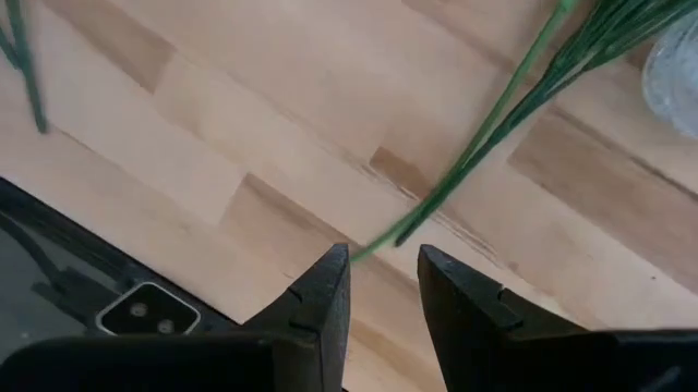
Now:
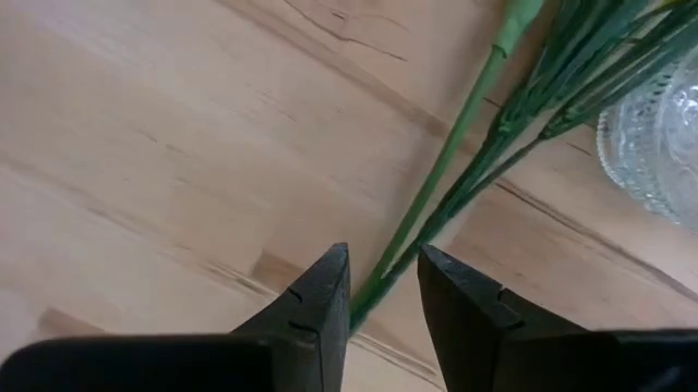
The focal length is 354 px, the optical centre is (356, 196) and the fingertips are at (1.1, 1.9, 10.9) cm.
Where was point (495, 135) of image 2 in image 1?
[551, 68]
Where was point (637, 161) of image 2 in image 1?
[672, 100]
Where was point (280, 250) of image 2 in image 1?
[390, 148]
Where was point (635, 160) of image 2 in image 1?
[671, 99]
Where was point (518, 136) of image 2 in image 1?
[569, 71]
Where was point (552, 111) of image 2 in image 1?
[597, 50]
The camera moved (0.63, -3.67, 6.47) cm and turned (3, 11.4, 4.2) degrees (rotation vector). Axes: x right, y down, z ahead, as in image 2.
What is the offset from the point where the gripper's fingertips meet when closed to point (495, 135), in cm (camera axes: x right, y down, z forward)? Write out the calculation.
Match in image 1: (551, 68)
Lens distortion: small
Without the rotation = (551, 68) rotated by (-3, -11.4, -4.2) degrees = (457, 88)
Shift in y = 88 − 135 = -47 px
Pixels from centre = 88 − 196 = -108 px
Depth = (focal length × move down − pixels from centre × move ahead) / shift = (354 × (-3.67) − (-108) × 6.47) / (-47) = (-1299.18 − (-698.76)) / (-47) = -600.42 / (-47) = 12.8 cm
Right of the camera = (x − centre x) × depth / focal length = (495 − 356) × 12.8 / 354 = 5.0 cm
Down from the camera = (y − centre y) × depth / focal length = (135 − 196) × 12.8 / 354 = -2.2 cm
Offset = (right, down, depth) − fingertips = (5.0, -2.2, 12.8) − (1.1, 1.9, 10.9) = (3.9, -4.1, 1.9) cm
Between the fingers? no
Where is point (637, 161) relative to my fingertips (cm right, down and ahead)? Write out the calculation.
Match in image 1: (672, 100)
Lens distortion: small
Without the rotation = (672, 100) rotated by (-3, -11.4, -4.2) degrees = (555, 114)
Shift in x = 555 − 637 = -82 px
Pixels from centre = 555 − 356 = 199 px
Depth = (focal length × move right − pixels from centre × move ahead) / shift = (354 × 0.63 − 199 × 6.47) / (-82) = (223.02 − 1287.53) / (-82) = -1064.51 / (-82) = 13.0 cm
Right of the camera ≈ 10.5 cm
Down from the camera ≈ -1.3 cm
Offset = (right, down, depth) − fingertips = (10.5, -1.3, 13.0) − (1.1, 1.9, 10.9) = (9.4, -3.2, 2.1) cm
Between the fingers? no
